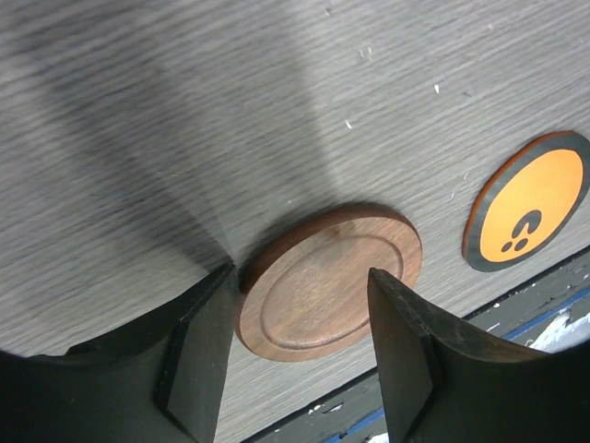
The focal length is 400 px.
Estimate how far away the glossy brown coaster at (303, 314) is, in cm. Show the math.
Real span ≈ 8.7 cm
Opposite edges: (240, 339), (414, 228)
Apparent span = sqrt((414 - 240)^2 + (339 - 228)^2) = 206 px
Distance = focal length * real span / apparent span = 400 * 8.7 / 206 = 16.9 cm
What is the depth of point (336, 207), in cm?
15.3
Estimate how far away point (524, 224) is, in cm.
21.4
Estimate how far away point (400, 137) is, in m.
0.145
